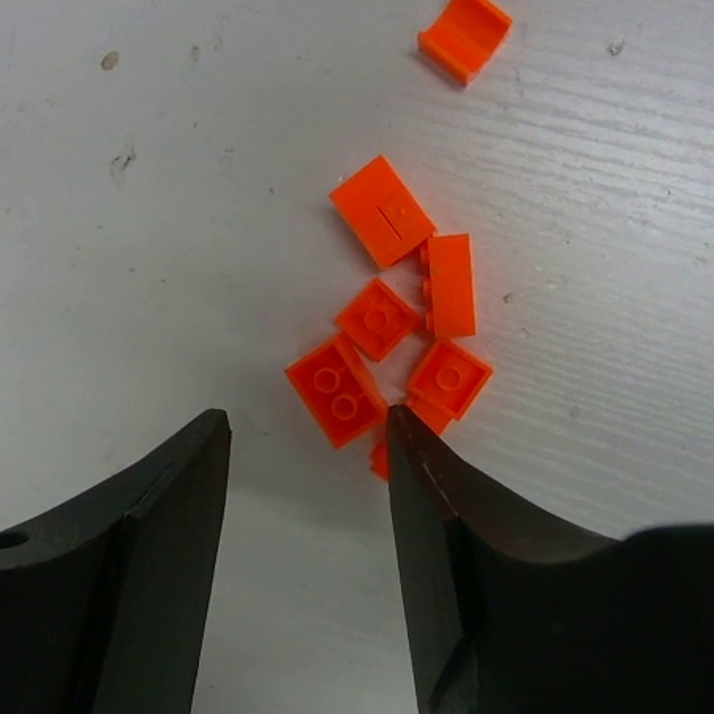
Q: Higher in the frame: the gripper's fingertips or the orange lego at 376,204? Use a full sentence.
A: In the frame, the orange lego at 376,204 appears higher than the gripper's fingertips.
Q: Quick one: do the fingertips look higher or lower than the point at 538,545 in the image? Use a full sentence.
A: In the image, the fingertips appear higher than the point at 538,545.
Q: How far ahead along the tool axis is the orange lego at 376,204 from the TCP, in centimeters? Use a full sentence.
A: Looking down the gripper's axis, the fingertips are behind the orange lego at 376,204 by 3.7 cm.
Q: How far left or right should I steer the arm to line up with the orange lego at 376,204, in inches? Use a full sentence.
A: The side-to-side move that centers the gripper on the orange lego at 376,204 is 0.7 in to the right.
